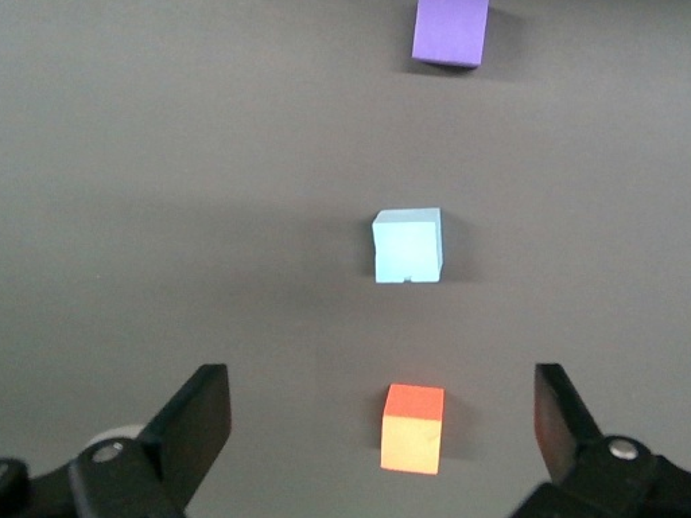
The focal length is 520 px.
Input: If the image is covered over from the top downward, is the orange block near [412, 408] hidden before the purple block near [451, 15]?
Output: No.
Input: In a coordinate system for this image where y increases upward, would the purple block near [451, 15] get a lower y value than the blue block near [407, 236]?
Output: No.
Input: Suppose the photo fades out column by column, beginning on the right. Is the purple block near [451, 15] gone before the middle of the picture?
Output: Yes.
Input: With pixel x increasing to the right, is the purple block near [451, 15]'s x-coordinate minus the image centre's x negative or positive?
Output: Positive.
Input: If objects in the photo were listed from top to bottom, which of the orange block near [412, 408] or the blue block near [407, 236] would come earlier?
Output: The blue block.
